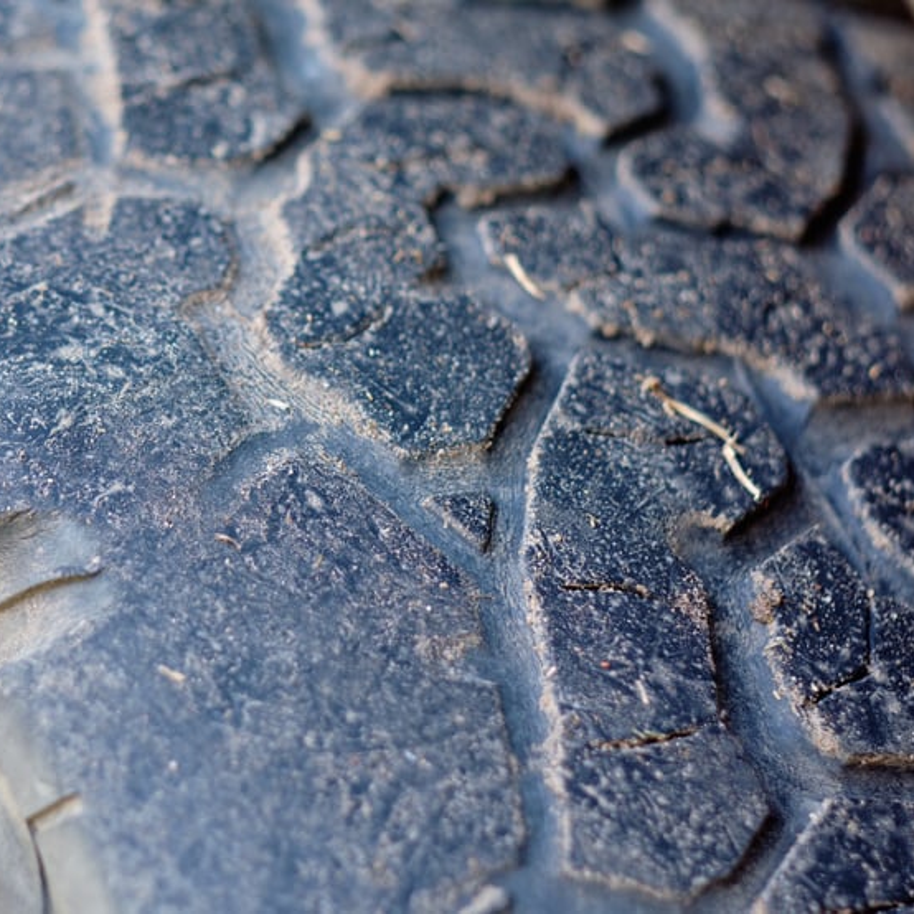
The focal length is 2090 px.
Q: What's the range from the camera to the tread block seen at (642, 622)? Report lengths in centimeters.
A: Estimated at 23.1 centimeters.
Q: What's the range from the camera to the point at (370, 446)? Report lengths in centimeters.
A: Estimated at 24.0 centimeters.
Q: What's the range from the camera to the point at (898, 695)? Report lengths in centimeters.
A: Estimated at 23.5 centimeters.
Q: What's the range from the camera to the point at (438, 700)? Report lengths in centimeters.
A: Estimated at 21.9 centimeters.
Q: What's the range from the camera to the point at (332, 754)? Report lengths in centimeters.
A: Estimated at 21.3 centimeters.
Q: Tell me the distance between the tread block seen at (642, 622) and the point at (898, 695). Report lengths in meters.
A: I get 0.031 meters.
